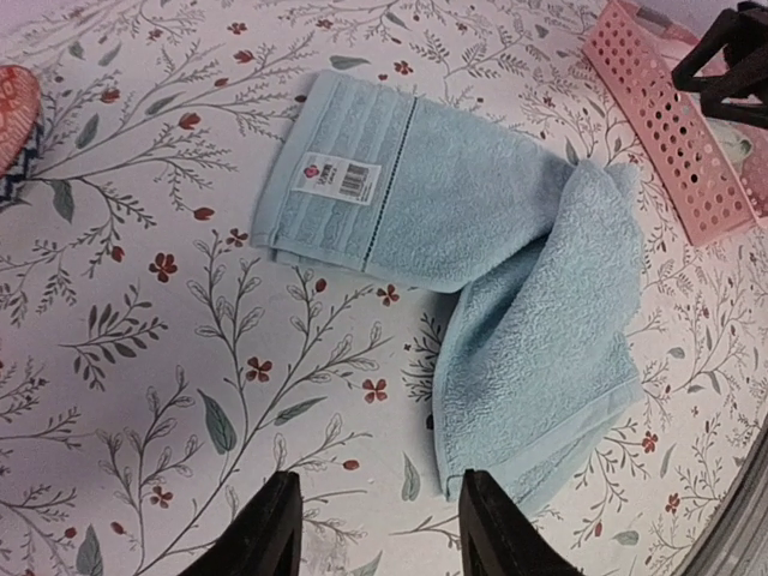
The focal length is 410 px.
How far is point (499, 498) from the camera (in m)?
0.08
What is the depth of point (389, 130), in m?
0.26
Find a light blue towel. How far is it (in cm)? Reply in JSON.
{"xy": [449, 203], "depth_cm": 24.5}
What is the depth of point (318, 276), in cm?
22.7
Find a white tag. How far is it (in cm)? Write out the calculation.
Pixel: (340, 179)
Edge pixels: (300, 170), (374, 186)
Size in pixels = sqrt((374 - 300)^2 + (186 - 170)^2) = 76 px
Real size ≈ 4.6 cm
Distance = focal length * real size / size in pixels = 410 * 4.6 / 76 = 24.8 cm
